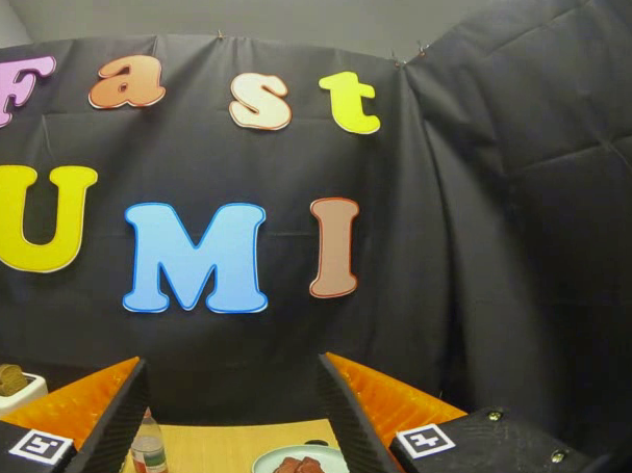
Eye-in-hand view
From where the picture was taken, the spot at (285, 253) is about 0.91m away.
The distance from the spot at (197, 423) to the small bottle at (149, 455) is 0.40m.
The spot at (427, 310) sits 0.93m from the camera.
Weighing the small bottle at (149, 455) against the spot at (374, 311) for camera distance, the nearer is the small bottle at (149, 455).
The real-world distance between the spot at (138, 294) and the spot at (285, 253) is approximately 0.41m.
